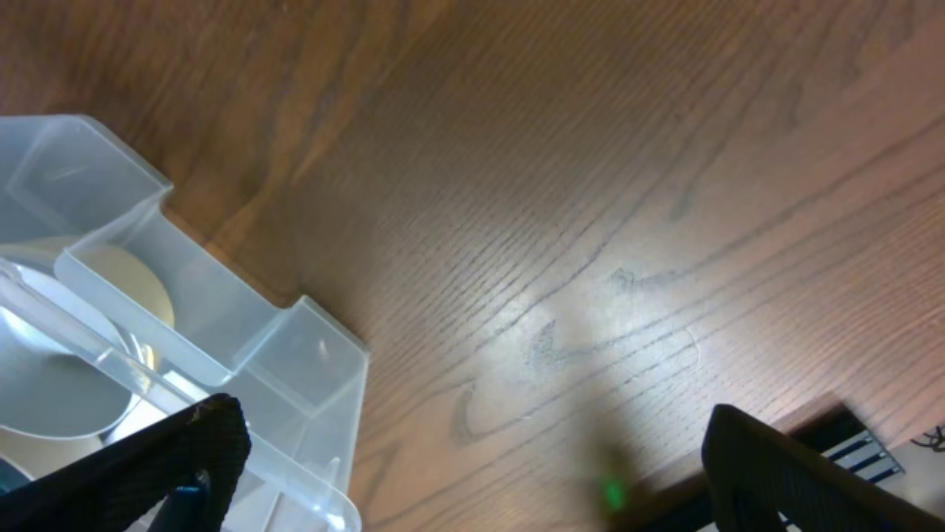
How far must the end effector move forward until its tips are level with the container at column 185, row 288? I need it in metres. 0.209 m along the approach axis.
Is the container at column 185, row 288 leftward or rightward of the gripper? Hmm, left.
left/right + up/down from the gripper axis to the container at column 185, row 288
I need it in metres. Move 0.190 m to the left and 0.076 m down.
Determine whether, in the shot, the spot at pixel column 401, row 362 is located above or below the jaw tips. The spot at pixel column 401, row 362 appears above the jaw tips in the shot.
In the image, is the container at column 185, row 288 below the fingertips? No.
